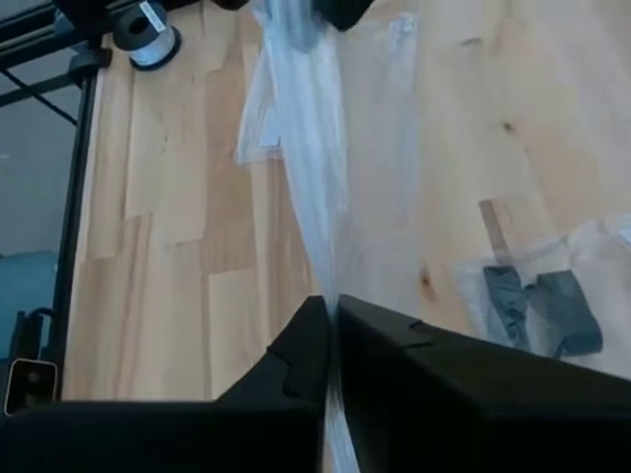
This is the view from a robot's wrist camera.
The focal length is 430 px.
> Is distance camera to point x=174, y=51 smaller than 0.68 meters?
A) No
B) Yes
B) Yes
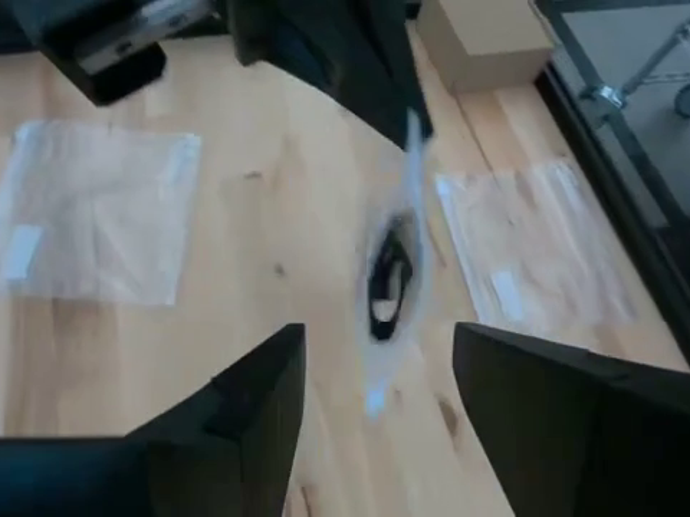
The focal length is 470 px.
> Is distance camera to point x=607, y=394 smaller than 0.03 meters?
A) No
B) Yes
A) No
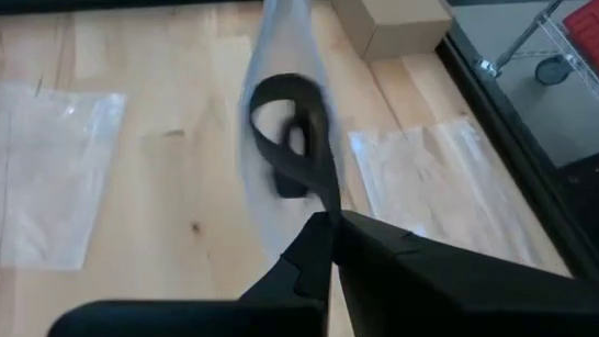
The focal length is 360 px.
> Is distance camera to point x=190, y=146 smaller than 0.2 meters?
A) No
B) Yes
A) No
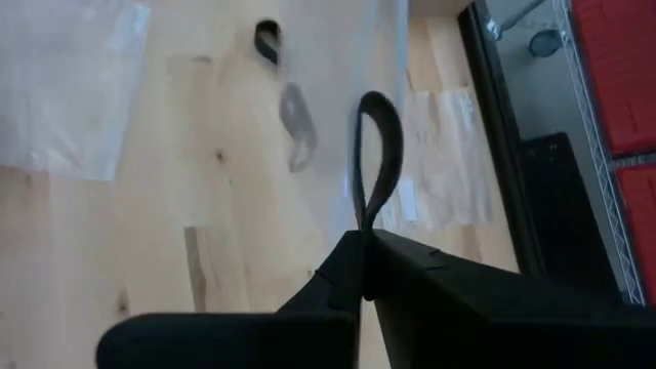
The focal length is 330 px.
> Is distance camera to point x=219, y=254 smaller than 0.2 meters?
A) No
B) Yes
A) No
